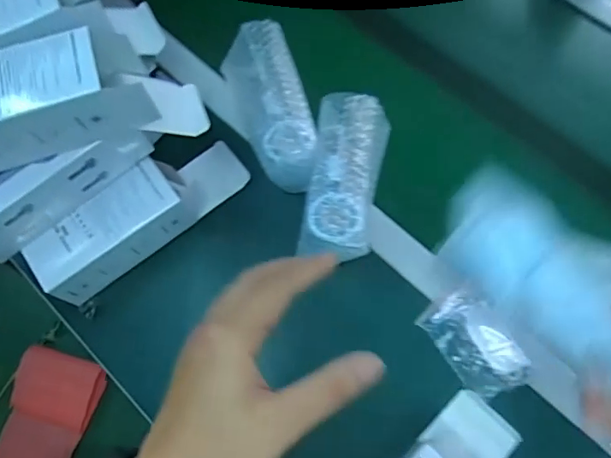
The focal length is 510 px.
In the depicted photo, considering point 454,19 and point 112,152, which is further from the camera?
point 454,19

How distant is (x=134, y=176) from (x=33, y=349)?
3.187ft

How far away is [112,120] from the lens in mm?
461

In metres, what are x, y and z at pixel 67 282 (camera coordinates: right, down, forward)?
(-0.245, 0.055, 0.525)

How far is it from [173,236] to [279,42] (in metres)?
0.260

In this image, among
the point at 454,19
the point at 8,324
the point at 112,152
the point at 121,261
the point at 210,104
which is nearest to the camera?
the point at 112,152

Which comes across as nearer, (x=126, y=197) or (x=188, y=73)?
(x=126, y=197)

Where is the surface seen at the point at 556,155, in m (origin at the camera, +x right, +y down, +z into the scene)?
(0.282, -0.083, 0.573)

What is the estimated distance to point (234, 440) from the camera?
0.803ft

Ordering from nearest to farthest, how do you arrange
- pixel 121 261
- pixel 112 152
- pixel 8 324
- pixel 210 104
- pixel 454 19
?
pixel 112 152 < pixel 121 261 < pixel 210 104 < pixel 454 19 < pixel 8 324

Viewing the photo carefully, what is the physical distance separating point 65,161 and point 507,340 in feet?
1.549

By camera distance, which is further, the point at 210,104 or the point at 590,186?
the point at 210,104

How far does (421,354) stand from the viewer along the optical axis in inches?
24.16

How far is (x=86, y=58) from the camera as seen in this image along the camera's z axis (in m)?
0.424

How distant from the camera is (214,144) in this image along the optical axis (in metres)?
0.625

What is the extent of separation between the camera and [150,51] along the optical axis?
0.548 m

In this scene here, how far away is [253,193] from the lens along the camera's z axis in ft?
1.990

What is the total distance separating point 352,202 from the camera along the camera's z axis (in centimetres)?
53.5

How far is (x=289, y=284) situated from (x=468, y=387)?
0.319 meters

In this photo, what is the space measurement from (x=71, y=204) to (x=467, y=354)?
1.435 ft

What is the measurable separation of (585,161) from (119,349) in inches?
22.63

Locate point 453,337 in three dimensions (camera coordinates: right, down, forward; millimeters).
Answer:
(155, 113, 532)

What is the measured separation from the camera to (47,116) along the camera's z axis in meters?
0.431
